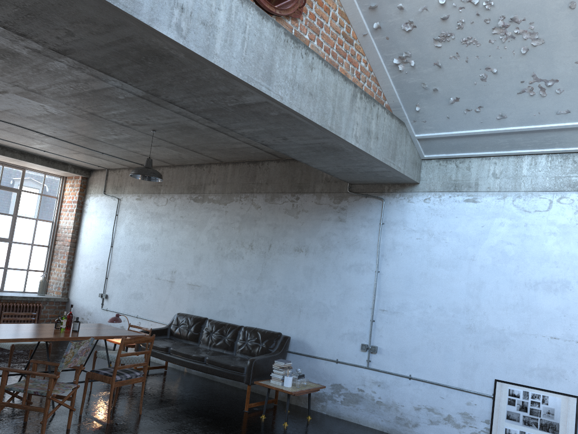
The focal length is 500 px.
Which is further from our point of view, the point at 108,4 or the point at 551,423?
the point at 551,423

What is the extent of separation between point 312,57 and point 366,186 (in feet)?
10.1

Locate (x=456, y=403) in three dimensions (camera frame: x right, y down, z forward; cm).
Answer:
(211, 233, 628)

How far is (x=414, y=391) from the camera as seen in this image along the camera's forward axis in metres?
6.62

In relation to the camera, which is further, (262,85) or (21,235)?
(21,235)

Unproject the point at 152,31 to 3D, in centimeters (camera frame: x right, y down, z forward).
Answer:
(-92, -124, 336)

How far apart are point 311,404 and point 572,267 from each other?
4058mm

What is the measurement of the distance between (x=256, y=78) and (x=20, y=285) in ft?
32.5

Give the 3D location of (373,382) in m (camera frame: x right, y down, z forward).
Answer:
(1.18, 2.30, 6.96)

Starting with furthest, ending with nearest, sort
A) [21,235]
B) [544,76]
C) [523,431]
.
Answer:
[21,235], [523,431], [544,76]

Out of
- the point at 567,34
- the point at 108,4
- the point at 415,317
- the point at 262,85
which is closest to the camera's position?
the point at 108,4

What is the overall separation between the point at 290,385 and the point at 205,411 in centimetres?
120

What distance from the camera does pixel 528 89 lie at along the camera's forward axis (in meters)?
5.49

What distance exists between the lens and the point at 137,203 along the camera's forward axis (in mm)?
10742

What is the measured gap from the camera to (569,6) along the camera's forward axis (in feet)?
15.0

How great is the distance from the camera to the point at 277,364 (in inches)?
271

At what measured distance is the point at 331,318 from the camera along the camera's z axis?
752 cm

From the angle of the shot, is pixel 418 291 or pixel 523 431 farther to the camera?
pixel 418 291

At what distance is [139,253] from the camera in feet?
34.2

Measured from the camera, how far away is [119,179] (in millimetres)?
11271

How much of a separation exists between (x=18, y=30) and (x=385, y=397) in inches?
235

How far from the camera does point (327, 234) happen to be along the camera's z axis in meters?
7.81

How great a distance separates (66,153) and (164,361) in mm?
4744
